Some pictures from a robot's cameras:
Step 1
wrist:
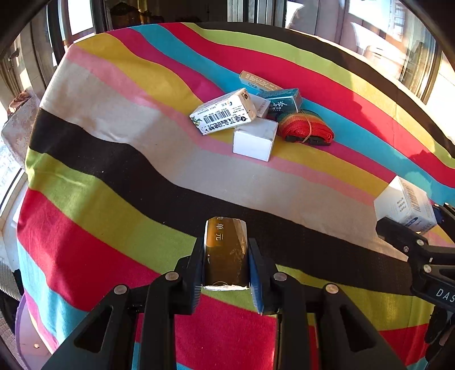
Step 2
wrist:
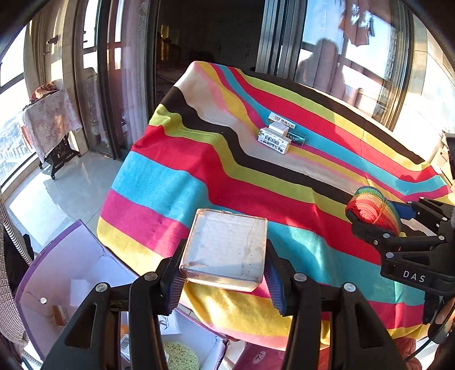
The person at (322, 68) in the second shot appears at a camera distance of 20.8 in.
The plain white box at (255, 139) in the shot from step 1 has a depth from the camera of 6.8 in.
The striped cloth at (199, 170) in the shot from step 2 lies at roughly 8.7 in from the camera.
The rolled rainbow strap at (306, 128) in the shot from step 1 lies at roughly 7.6 in from the camera.
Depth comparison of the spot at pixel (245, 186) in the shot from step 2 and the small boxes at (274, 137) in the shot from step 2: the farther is the small boxes at (274, 137) in the shot from step 2.
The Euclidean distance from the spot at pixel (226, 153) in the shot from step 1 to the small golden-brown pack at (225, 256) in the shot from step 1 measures 5.2 in.
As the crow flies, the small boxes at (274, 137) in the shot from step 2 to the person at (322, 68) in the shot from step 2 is 22.5 in.
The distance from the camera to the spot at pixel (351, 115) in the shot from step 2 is 16.3 in.
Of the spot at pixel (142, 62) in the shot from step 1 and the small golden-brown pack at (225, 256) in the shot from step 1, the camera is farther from the spot at pixel (142, 62) in the shot from step 1.
